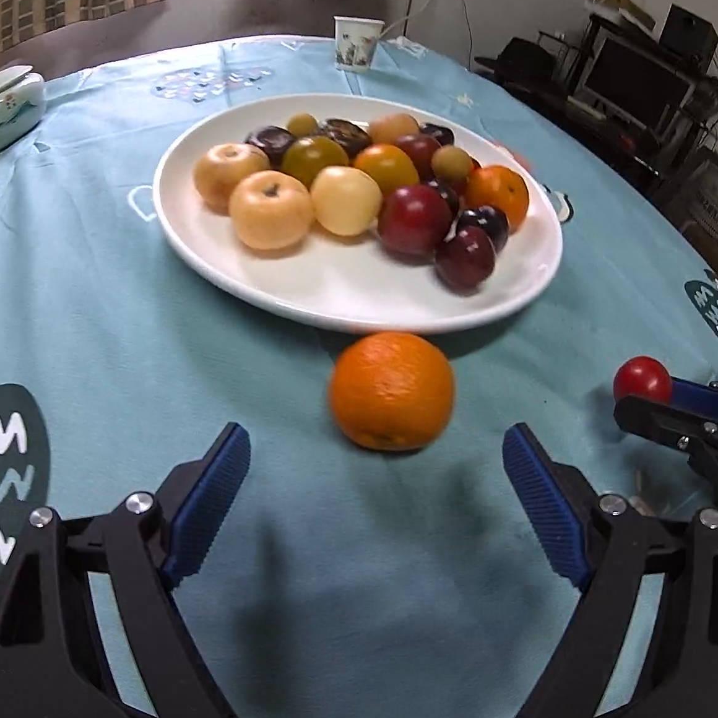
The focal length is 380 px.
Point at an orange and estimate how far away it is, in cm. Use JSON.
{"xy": [391, 390], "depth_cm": 12.1}
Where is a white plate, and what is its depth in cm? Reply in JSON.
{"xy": [351, 297], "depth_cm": 18.4}
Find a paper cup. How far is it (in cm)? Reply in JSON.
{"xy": [357, 43], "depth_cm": 42.6}
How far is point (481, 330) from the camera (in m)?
0.196
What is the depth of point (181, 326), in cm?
16.2
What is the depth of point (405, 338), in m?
0.134
